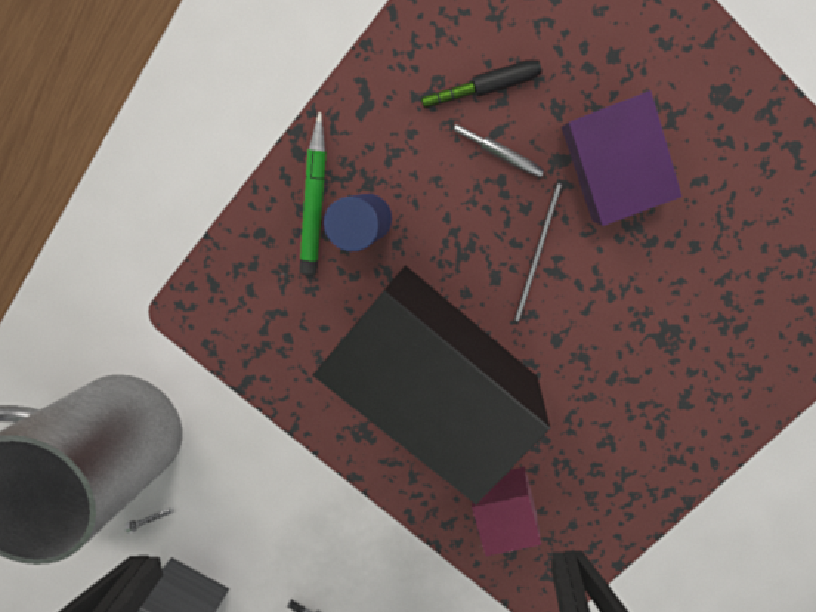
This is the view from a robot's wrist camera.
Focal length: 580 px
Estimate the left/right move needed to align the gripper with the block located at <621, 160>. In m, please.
right by 0.100 m
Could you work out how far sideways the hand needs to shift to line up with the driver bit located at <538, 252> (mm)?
right by 62 mm
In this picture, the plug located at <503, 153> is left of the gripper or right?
right
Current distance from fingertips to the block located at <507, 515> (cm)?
24.4 cm
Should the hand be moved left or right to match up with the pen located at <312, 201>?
left
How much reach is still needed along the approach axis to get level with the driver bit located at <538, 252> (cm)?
23.7 cm
